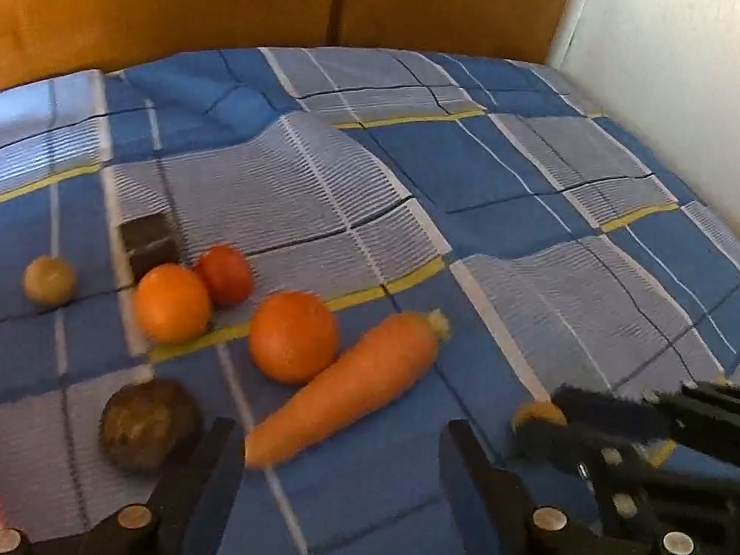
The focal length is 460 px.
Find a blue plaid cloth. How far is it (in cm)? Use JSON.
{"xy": [474, 190], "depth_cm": 31.7}
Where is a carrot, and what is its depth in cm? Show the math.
Position in the image: (387, 361)
Endpoints: (326, 368), (365, 414)
Apparent span = √((365 − 326)² + (414 − 368)²) = 60 px
Actual span ≈ 2.5 cm
Distance from the camera = focal length × actual span ÷ apparent span = 460 × 2.5 ÷ 60 = 19.2 cm
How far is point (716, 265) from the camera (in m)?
0.324
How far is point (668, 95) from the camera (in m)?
0.441
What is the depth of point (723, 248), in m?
0.348
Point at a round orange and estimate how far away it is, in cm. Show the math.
Position in the image: (291, 331)
Endpoints: (288, 382), (298, 291)
Apparent span = √((298 − 288)² + (382 − 291)²) = 92 px
Actual span ≈ 3.9 cm
Distance from the camera = focal length × actual span ÷ apparent span = 460 × 3.9 ÷ 92 = 19.5 cm
